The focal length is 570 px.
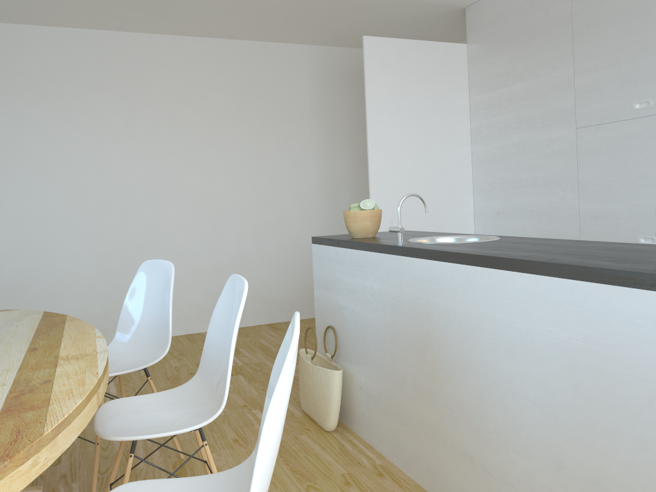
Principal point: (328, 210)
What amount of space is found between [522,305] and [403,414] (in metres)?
0.92

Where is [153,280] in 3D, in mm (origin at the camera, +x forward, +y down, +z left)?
(2754, 340, 848)

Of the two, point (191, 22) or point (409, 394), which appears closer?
point (409, 394)

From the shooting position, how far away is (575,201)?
12.3 feet

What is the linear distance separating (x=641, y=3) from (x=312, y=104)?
308 cm

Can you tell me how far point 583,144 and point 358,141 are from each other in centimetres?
255

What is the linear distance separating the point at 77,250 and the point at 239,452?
2860 millimetres

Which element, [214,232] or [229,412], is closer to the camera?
[229,412]

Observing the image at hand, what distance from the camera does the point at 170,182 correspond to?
16.7 ft

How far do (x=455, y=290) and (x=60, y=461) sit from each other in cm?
200

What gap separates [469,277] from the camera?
1897 mm

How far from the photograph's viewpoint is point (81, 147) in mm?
4803

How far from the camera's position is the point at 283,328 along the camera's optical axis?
5212 millimetres

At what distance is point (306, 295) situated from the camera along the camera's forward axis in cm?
559

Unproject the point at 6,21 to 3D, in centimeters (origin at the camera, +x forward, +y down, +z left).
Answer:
(454, -151, 258)

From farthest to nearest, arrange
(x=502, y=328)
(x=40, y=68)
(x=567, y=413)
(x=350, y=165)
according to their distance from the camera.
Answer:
(x=350, y=165) > (x=40, y=68) > (x=502, y=328) > (x=567, y=413)

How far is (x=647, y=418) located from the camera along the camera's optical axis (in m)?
1.31

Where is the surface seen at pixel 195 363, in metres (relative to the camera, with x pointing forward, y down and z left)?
(4.16, 1.13, 0.97)

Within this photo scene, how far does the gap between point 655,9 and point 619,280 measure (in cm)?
248

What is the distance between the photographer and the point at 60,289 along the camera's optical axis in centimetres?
473

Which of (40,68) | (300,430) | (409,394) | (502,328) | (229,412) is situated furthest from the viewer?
(40,68)

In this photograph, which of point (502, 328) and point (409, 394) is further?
point (409, 394)

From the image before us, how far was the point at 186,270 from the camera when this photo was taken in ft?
16.9
